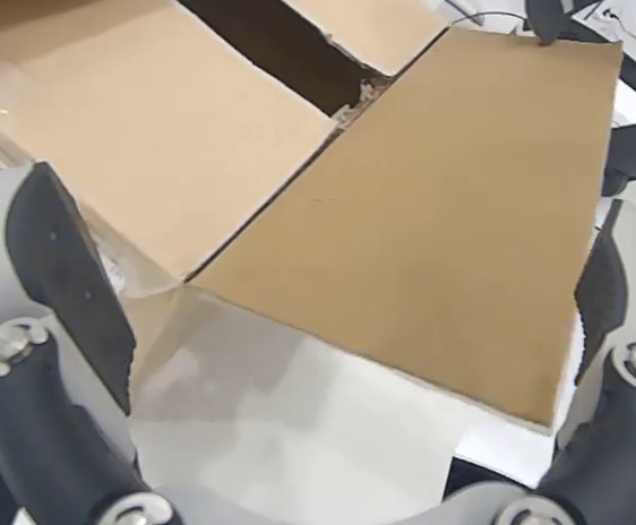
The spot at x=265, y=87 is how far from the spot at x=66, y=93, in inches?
roughly 3.3 in
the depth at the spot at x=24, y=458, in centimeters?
roughly 7.1 cm
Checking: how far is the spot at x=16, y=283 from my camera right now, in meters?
roughly 0.087 m
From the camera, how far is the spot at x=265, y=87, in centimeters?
roughly 24.1 cm
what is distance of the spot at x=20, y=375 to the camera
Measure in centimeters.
roughly 8.0 cm
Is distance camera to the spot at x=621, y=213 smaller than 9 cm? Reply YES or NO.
NO
